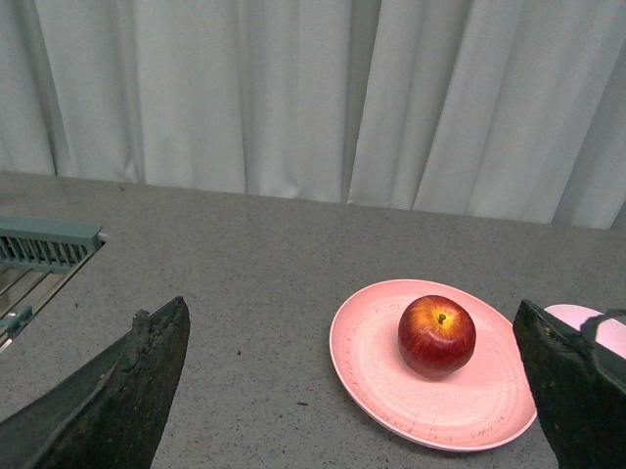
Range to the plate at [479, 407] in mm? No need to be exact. 394 mm.
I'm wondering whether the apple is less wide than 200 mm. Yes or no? Yes.
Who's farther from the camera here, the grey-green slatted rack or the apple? The grey-green slatted rack.
